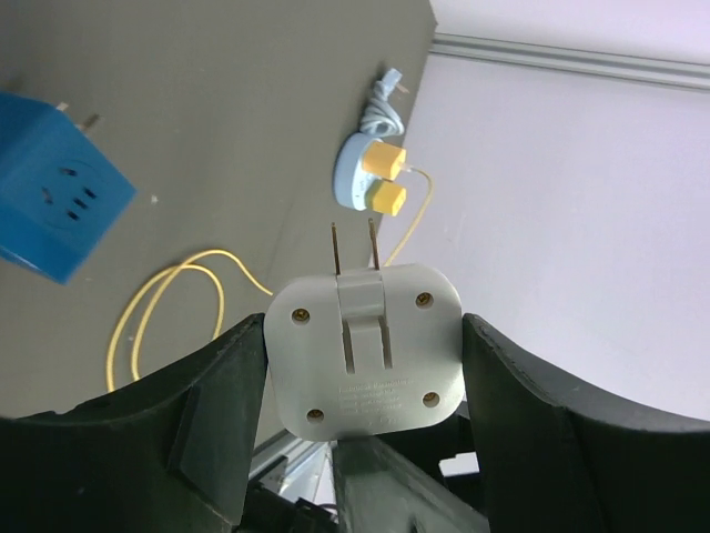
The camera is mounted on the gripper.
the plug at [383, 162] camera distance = 0.55 m
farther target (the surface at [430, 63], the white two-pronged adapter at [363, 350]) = The surface at [430, 63]
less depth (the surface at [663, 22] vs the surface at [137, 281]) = The surface at [137, 281]
